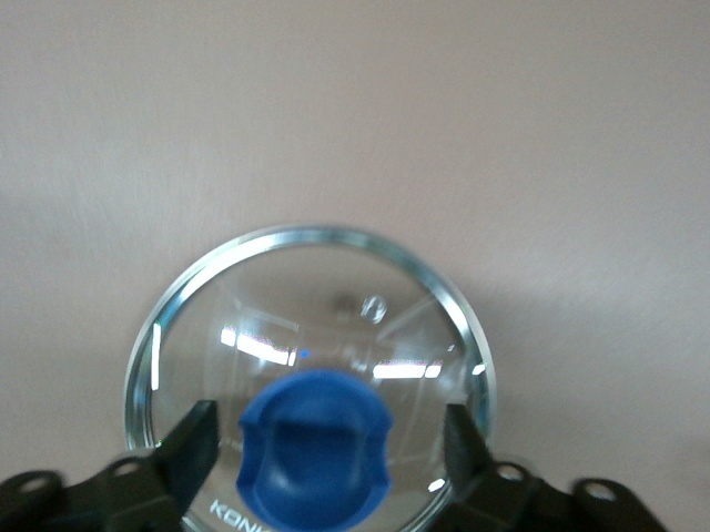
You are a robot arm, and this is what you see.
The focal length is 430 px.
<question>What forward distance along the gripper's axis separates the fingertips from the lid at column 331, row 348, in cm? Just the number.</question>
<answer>4.7</answer>
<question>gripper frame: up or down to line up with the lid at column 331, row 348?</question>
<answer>up</answer>
